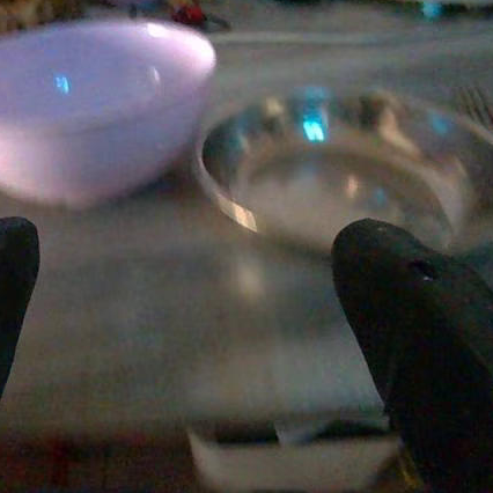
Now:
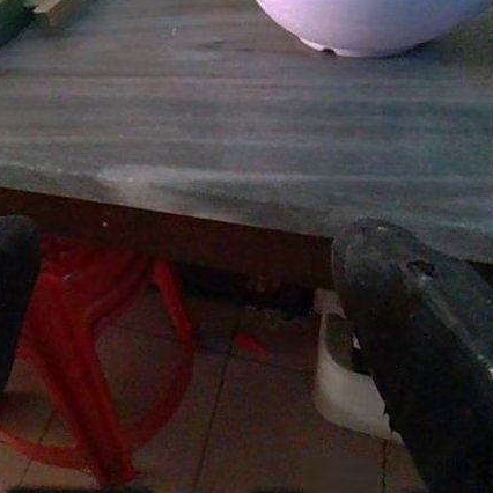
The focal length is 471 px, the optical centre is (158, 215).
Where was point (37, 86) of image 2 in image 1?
out of view
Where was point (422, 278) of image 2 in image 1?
on the gripper
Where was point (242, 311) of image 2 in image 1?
hidden
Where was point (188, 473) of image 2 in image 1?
out of view
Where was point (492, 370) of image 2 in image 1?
on the gripper
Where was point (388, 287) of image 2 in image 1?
on the gripper
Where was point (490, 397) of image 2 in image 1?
on the gripper
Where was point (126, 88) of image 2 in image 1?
out of view
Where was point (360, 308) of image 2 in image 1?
on the gripper
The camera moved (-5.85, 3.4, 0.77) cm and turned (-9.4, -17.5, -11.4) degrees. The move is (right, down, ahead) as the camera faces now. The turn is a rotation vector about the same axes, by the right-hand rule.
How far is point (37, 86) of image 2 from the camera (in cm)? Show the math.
In image 1: out of view, so can't triangulate
Depth by eye ≈ 25.7 cm
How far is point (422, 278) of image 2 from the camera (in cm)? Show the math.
In image 1: it moves with the camera, so can't triangulate
Depth by eye ≈ 7.2 cm
